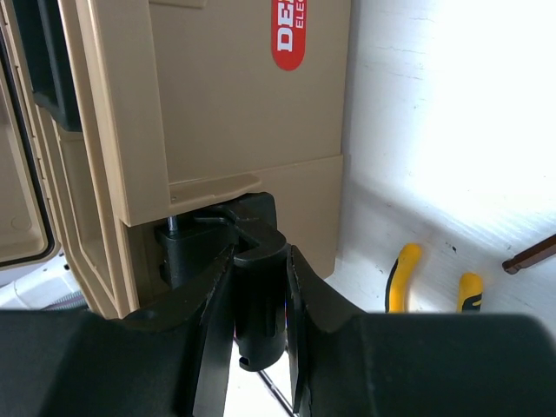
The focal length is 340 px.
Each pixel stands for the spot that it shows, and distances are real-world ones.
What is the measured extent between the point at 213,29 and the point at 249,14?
0.080 feet

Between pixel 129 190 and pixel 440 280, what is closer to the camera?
pixel 129 190

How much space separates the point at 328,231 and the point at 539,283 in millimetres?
138

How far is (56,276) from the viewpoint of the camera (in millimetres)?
552

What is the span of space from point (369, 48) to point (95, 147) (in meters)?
0.179

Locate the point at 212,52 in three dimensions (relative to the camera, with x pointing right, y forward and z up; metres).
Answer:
(-0.029, 0.148, 0.070)

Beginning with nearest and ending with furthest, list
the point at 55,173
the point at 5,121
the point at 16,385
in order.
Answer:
1. the point at 16,385
2. the point at 55,173
3. the point at 5,121

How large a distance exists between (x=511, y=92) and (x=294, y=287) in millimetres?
154

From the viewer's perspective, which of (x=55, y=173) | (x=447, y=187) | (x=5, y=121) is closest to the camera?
(x=447, y=187)

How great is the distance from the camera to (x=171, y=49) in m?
0.134

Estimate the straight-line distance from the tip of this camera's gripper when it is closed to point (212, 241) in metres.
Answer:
0.023

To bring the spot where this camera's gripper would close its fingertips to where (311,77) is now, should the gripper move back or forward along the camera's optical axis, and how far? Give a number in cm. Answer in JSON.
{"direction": "forward", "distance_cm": 5.1}

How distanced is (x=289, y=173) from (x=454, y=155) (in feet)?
0.318

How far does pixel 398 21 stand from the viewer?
0.203 m

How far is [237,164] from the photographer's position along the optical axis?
179mm

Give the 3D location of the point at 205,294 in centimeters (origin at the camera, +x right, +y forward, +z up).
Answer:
(-1.9, 9.0, -2.2)

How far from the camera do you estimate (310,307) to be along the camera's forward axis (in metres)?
0.080

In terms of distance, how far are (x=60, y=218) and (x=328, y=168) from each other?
246 millimetres

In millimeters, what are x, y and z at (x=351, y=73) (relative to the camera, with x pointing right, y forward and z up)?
(51, 237, 98)

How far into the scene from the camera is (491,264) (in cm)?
19.3

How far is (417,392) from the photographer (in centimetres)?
2.9

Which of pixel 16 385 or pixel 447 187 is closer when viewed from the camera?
pixel 16 385

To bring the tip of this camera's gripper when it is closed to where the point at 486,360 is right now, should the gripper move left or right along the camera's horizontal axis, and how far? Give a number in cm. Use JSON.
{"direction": "right", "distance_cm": 2.6}

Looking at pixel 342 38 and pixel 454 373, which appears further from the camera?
pixel 342 38

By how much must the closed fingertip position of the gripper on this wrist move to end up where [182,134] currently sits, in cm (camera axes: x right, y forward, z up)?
(-3.6, 0.1, 5.2)

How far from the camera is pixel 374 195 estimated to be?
24.6cm

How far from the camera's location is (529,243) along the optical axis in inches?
6.93
